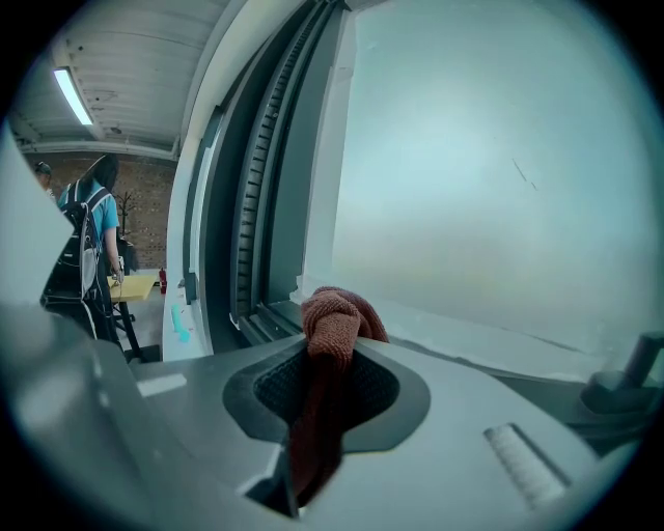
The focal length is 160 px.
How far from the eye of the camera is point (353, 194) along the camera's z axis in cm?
16.5

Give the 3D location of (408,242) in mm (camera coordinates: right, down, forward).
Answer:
(68, -17, 131)

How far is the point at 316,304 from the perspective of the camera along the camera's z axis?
0.096 metres

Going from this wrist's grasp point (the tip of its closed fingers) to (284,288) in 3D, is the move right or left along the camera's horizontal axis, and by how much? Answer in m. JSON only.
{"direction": "left", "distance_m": 0.054}

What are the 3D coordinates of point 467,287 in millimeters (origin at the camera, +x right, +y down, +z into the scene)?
(106, 21, 100)

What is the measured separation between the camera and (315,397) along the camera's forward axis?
0.080 meters

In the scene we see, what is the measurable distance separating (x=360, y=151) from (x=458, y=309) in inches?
7.32

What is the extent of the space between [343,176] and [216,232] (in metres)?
0.166

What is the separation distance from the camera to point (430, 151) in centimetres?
11.2

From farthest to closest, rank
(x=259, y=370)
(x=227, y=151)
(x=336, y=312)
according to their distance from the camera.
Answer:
1. (x=227, y=151)
2. (x=336, y=312)
3. (x=259, y=370)

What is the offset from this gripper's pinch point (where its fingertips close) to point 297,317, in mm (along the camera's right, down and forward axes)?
(-31, 9, 56)

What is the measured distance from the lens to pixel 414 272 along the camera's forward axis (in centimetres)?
12.7

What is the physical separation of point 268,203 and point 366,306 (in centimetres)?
15.0

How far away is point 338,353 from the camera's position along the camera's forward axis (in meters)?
0.077

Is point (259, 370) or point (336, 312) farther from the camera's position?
point (336, 312)

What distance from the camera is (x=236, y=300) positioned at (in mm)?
163

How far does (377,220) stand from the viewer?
0.149 m

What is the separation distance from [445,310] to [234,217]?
9.10 inches

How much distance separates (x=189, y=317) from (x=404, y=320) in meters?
1.732

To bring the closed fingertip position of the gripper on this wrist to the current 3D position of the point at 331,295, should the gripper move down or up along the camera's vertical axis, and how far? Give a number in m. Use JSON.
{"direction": "up", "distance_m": 0.031}

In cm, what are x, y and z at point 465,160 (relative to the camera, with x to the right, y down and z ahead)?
(11.1, -8.4, 9.4)

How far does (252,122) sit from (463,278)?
0.289 meters

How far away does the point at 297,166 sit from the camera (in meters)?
0.178

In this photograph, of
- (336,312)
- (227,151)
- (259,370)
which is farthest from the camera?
(227,151)

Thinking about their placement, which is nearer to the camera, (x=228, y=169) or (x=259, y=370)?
(x=259, y=370)

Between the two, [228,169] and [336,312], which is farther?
[228,169]

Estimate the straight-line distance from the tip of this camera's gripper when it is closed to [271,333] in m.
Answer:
0.071
